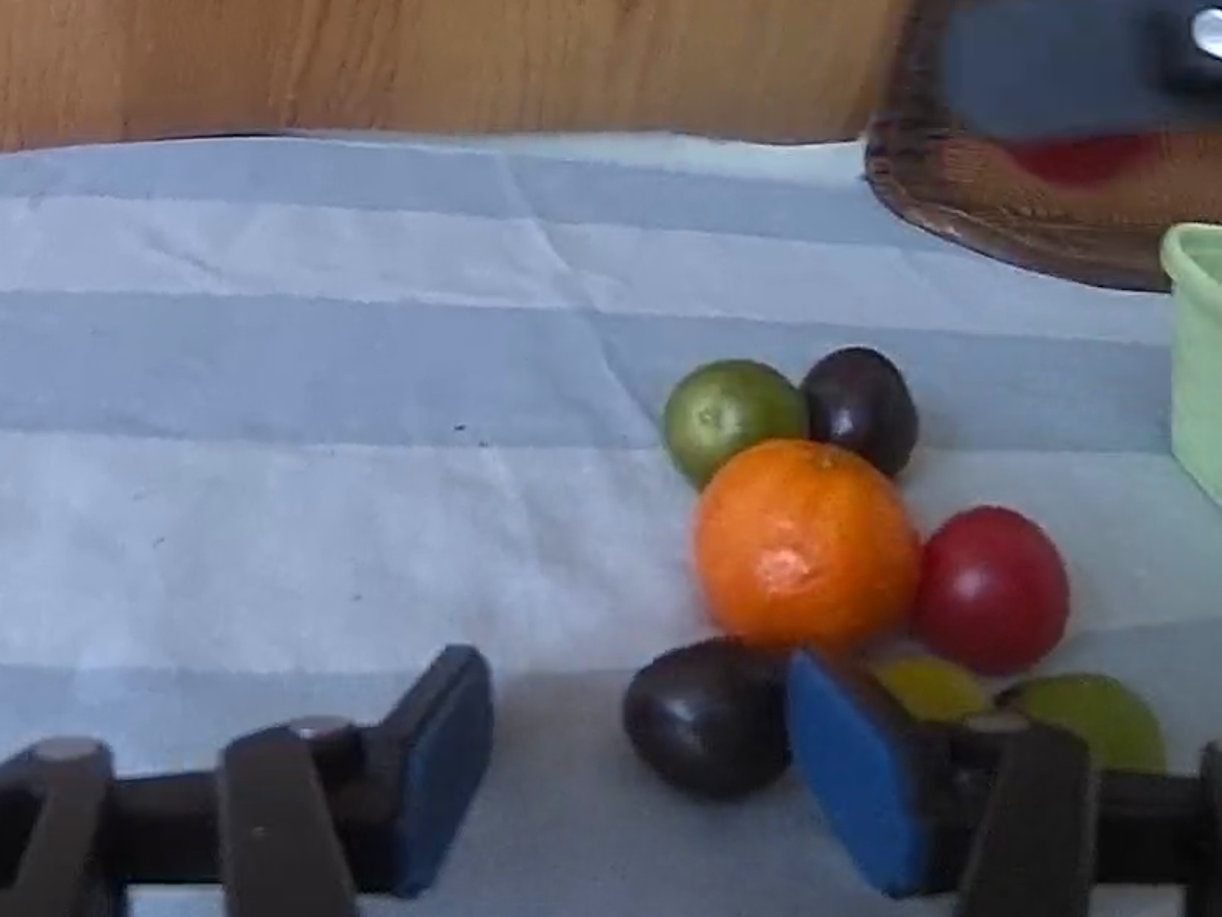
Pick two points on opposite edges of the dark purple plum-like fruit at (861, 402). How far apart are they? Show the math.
Real size ≈ 2.6 cm
Opposite edges: (804, 375), (918, 430)
Apparent size = √((918 - 804)² + (430 - 375)²) = 127 px
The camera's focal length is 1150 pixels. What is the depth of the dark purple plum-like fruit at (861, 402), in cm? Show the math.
Depth = focal length × real size / apparent size = 1150 × 2.6 / 127 = 23.5 cm
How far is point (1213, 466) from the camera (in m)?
0.266
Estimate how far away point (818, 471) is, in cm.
18.6
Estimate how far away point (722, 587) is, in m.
0.182
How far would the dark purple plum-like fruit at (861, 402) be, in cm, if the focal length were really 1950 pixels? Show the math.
Depth = focal length × real size / apparent size = 1950 × 2.6 / 127 = 39.9 cm
